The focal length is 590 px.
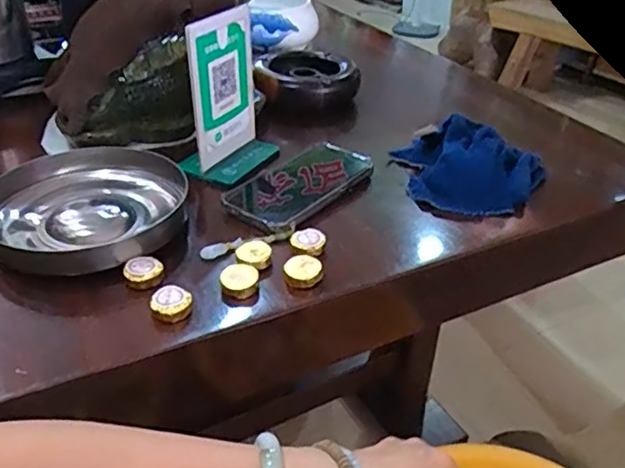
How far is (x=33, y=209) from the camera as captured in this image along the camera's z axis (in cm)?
57.1

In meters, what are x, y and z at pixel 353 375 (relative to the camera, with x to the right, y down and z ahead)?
(0.078, 0.273, 1.142)

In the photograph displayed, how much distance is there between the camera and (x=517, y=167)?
630 millimetres

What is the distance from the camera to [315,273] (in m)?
0.496

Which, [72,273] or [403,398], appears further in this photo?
[403,398]

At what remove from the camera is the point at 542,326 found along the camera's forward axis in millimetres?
1478

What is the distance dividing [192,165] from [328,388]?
2.056 ft

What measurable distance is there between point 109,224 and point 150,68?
0.661 feet

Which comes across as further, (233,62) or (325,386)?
(325,386)

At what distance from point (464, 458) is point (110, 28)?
2.018 feet

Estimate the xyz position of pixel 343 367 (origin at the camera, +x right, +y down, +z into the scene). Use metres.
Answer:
(0.057, 0.246, 1.099)

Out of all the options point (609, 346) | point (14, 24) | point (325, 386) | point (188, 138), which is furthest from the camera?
point (609, 346)

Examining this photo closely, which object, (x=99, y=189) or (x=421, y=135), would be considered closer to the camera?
(x=99, y=189)

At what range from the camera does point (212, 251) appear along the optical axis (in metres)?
0.516

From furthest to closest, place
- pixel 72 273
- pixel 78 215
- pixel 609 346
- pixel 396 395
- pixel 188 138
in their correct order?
pixel 609 346 > pixel 396 395 > pixel 188 138 > pixel 78 215 > pixel 72 273

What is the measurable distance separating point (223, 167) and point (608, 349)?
4.069ft

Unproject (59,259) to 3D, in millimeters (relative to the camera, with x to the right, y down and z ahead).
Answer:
(-203, 21, 478)

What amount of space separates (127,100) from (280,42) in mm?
375

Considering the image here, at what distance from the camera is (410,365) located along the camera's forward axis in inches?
47.53

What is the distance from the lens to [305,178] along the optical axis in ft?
2.398

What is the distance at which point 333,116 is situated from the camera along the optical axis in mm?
830

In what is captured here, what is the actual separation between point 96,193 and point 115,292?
153 mm

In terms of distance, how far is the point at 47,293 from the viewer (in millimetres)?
483
